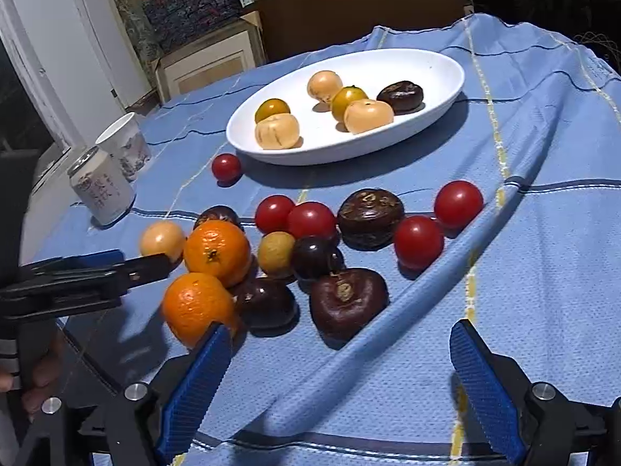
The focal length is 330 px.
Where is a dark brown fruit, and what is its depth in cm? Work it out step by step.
Location: (347, 298)
Edges: (316, 326), (375, 272)
Span in pixels = sqrt((375 - 316)^2 + (326 - 272)^2) = 80 px
Actual span: about 4.1 cm
Depth = focal length * actual span / span in pixels = 330 * 4.1 / 80 = 16.9 cm
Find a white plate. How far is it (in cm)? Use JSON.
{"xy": [373, 69], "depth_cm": 38.9}
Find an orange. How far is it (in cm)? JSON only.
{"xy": [216, 246], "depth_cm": 19.2}
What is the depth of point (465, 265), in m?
0.17
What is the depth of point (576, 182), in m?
0.19
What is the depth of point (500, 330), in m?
0.14
